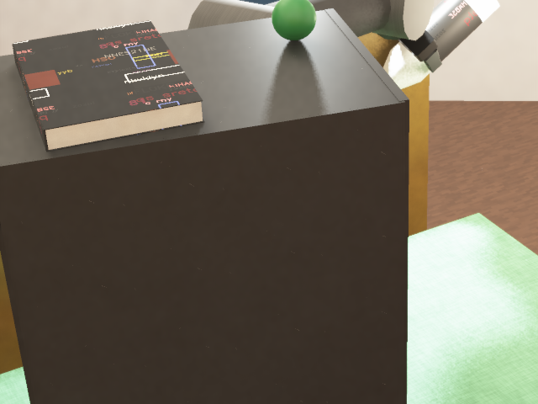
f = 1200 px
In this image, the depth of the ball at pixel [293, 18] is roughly 1.38 m.
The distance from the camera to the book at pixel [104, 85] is 1.27 m.
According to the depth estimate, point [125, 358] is 1.33 m from the camera.
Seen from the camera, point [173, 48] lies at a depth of 1.42 m.
